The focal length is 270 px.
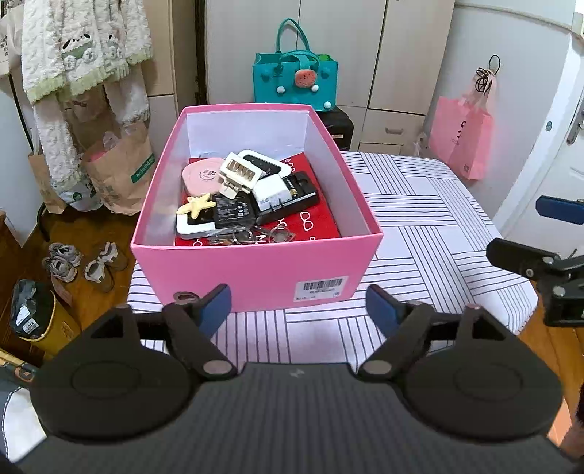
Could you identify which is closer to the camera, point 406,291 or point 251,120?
point 406,291

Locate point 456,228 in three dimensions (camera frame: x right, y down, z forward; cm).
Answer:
(27.4, 0.5, 40.4)

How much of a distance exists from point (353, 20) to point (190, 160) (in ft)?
3.038

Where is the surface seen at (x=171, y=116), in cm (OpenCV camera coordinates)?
(-58.9, -52.3, 113.2)

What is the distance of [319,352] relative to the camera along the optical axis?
250 millimetres

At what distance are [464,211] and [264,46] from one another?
2.992 feet

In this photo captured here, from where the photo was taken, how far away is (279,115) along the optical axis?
415mm

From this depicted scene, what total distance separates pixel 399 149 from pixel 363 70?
0.492 meters

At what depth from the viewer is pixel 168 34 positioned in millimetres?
848

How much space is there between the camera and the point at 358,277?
25.8cm

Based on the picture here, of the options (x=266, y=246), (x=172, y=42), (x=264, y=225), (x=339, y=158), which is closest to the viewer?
(x=266, y=246)

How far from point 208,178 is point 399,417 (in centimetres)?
37.2

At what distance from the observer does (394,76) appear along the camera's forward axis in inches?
41.12

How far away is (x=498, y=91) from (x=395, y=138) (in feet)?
2.069

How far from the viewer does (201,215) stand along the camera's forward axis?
33.9cm

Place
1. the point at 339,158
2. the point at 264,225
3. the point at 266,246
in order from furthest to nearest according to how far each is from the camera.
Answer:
the point at 264,225
the point at 339,158
the point at 266,246

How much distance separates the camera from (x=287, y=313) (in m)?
0.279

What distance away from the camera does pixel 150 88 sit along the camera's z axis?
3.319 ft

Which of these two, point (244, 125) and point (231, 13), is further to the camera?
point (231, 13)

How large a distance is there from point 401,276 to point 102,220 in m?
1.514

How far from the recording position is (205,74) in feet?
3.078

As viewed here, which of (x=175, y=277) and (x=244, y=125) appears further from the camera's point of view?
(x=244, y=125)

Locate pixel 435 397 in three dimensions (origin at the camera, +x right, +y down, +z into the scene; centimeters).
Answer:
(3.1, 3.8, 4.5)
